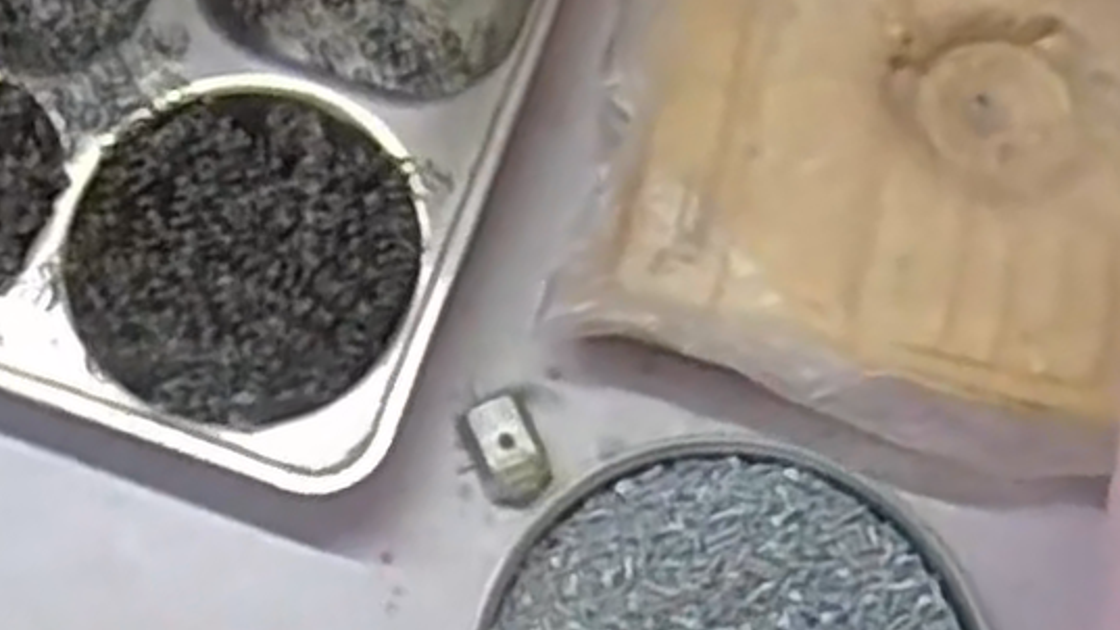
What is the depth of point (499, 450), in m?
0.416
